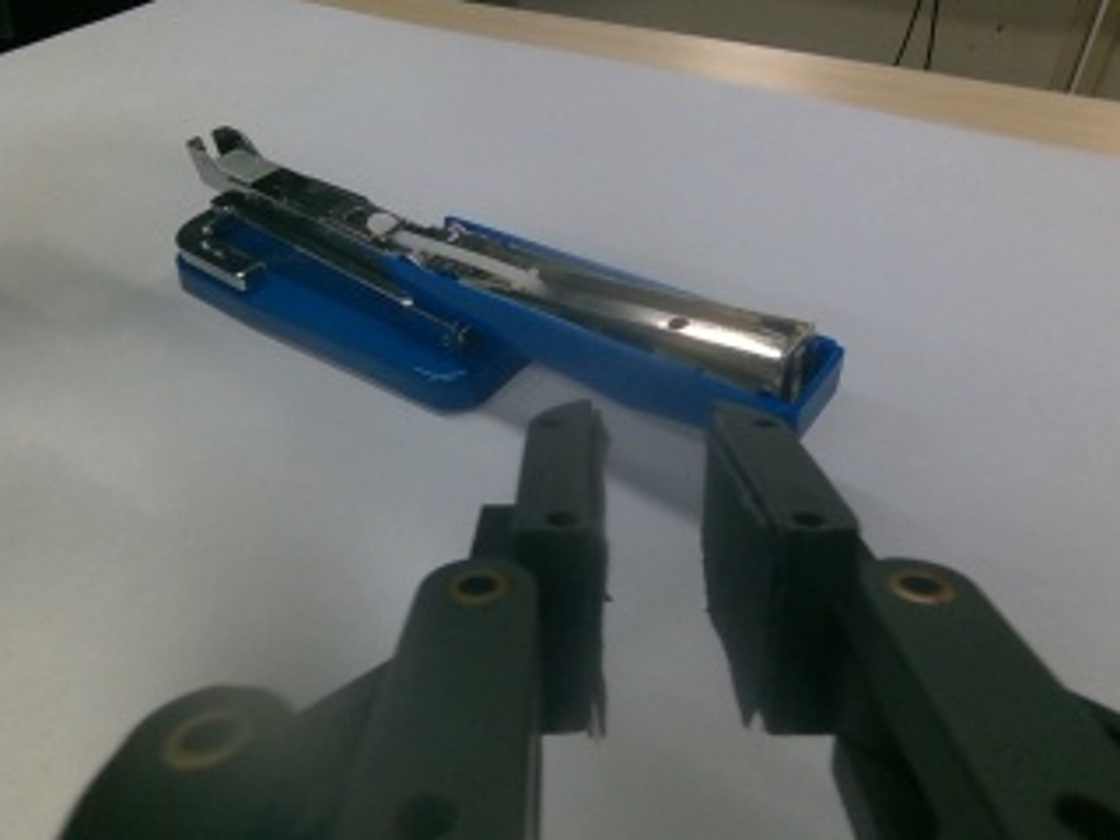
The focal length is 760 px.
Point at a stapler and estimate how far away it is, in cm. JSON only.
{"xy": [512, 323], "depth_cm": 17.8}
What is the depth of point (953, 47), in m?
1.230
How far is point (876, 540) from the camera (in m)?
0.158
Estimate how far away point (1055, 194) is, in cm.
24.6
